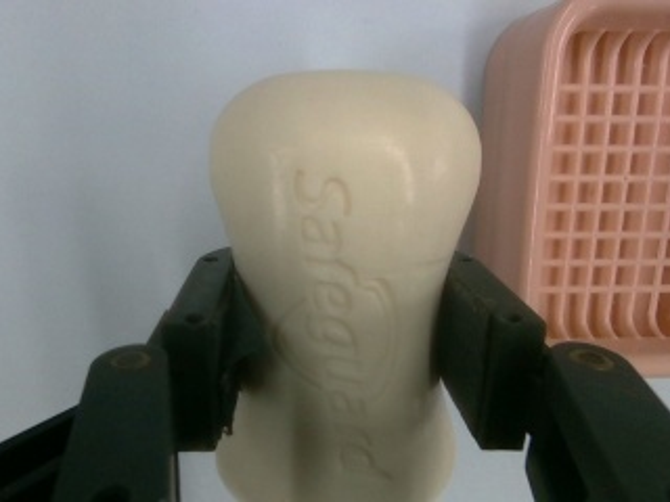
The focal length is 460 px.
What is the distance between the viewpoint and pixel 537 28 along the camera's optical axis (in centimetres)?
14.0

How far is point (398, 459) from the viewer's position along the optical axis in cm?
8.9

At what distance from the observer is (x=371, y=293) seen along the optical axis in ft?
0.262

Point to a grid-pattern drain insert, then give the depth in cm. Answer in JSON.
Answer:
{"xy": [624, 189], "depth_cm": 16.2}

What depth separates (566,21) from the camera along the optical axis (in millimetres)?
133

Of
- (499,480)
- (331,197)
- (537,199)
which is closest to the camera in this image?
(331,197)

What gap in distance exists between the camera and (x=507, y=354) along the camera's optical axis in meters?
0.074

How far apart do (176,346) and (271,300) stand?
0.020m

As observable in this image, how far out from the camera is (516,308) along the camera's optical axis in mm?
79

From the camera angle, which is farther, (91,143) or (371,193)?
(91,143)

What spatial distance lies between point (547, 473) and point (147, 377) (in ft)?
0.199

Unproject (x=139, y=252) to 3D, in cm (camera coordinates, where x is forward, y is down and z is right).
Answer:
(16.3, 0.0, -7.3)

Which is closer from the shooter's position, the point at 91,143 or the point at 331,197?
the point at 331,197

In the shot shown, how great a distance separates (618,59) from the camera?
158 mm

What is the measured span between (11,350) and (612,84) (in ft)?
0.767

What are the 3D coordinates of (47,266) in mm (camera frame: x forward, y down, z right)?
(159, 6, -107)

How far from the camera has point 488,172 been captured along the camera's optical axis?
0.551 ft

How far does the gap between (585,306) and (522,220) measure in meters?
0.048
